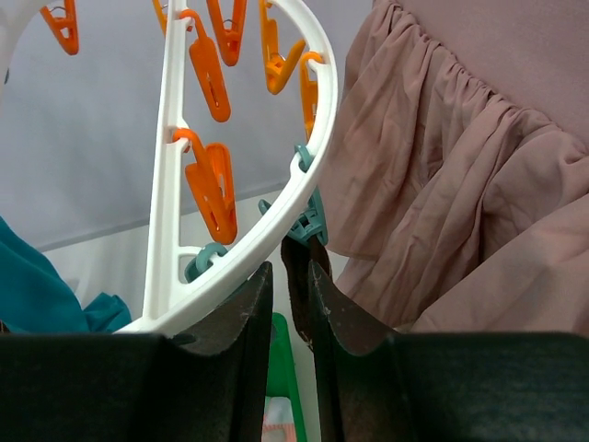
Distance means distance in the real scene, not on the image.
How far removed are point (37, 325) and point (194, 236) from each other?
28.9 centimetres

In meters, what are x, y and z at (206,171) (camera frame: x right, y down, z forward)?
(-0.038, -0.022, 0.157)

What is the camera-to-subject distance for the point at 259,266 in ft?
0.436

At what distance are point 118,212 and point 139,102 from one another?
26.7 cm

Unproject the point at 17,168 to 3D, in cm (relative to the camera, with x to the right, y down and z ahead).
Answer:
(-49.5, -9.7, 63.8)

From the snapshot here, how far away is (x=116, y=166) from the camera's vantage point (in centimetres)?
67.4

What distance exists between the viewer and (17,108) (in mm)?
561

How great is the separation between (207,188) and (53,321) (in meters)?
0.527

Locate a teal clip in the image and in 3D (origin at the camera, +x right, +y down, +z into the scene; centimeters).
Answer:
(308, 221), at (0.7, 0.0, 15.2)

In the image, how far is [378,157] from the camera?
273 mm

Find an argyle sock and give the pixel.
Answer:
[296,276]

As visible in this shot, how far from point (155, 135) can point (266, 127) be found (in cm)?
20.1

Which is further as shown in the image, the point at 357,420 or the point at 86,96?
the point at 86,96

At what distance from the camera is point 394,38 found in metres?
0.235

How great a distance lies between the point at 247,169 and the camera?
0.740 m

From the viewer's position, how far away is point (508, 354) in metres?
0.033

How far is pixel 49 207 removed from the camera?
0.714m

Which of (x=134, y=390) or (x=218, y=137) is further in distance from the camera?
(x=218, y=137)

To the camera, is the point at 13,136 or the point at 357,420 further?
the point at 13,136
